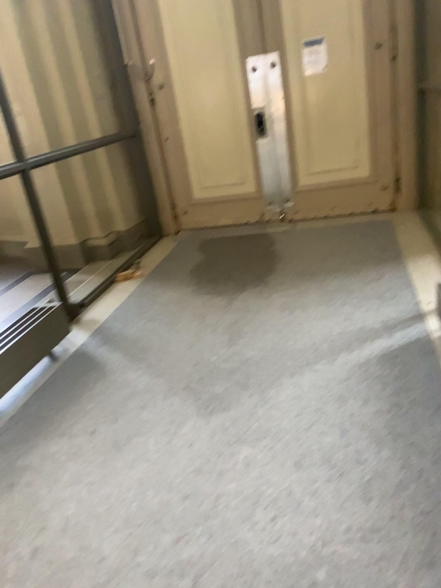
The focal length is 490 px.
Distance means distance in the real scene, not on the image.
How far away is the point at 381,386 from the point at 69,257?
363 centimetres

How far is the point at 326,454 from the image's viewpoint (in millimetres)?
1925

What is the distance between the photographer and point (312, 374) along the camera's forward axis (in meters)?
2.47

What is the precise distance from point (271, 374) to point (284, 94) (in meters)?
3.25

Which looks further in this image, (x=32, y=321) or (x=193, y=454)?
(x=32, y=321)

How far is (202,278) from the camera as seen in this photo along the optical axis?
4.01m

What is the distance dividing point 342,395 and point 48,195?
3.54 meters

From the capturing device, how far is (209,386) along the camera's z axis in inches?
99.2

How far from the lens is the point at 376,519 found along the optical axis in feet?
5.30

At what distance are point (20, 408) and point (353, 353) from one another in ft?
5.91

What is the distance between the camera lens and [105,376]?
2781mm

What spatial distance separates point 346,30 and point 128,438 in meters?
3.99

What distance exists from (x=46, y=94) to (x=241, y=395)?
369cm

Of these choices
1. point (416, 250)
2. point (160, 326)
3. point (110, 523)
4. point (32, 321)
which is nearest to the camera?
point (110, 523)

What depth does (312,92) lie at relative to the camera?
4.61 m

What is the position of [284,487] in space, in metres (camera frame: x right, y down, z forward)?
(0.24, 0.72, 1.80)

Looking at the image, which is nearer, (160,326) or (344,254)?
(160,326)

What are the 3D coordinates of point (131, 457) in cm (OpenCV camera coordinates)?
(-39, 71, 209)

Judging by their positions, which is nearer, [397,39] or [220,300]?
[220,300]

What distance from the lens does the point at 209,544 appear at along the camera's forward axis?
5.32ft

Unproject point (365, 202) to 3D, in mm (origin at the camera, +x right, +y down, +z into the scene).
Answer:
(1443, -904, 4879)

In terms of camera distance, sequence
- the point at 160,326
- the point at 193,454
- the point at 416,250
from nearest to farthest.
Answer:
the point at 193,454 → the point at 160,326 → the point at 416,250

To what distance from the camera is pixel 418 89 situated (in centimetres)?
437
